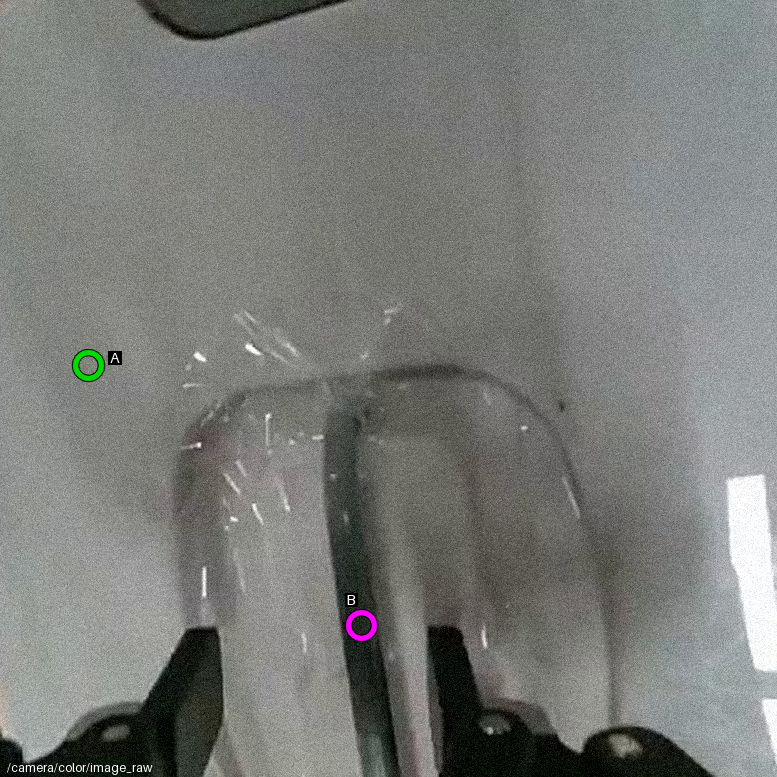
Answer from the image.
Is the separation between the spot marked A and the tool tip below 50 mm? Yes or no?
no
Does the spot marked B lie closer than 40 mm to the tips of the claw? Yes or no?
yes
